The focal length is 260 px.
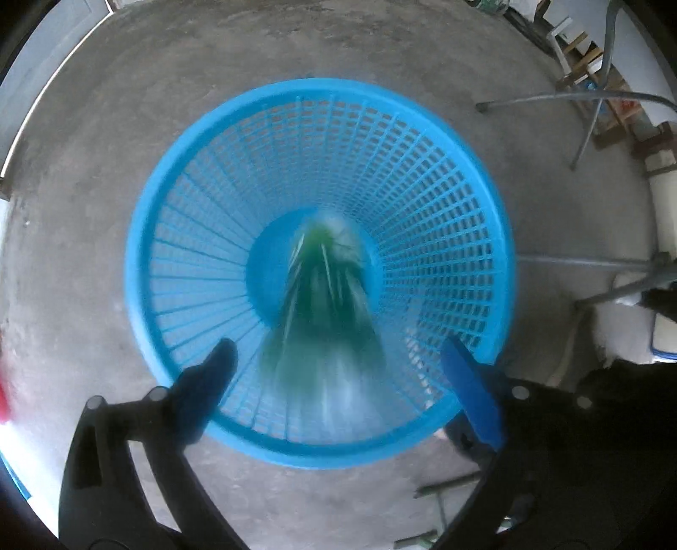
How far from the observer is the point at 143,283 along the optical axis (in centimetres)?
14.2

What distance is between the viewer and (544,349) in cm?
42.1

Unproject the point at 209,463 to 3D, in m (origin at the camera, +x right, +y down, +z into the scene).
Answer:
(-0.222, 0.330, 0.310)

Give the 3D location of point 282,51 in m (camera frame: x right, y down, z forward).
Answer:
(-0.113, -0.434, 0.370)

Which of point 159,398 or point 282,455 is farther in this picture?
point 282,455

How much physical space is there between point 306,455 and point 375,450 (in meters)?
0.04

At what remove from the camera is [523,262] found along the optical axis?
1.343 ft

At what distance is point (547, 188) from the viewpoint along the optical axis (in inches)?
17.20

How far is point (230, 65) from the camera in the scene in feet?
1.16

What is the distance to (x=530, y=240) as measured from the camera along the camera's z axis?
1.358 ft

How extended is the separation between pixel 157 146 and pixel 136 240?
326 mm

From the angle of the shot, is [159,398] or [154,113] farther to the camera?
[154,113]

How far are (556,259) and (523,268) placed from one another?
0.13 m

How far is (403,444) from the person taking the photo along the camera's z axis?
13.7 centimetres

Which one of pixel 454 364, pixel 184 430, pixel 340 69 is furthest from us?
pixel 340 69

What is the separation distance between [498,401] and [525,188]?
536 millimetres

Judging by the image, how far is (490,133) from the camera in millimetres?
420
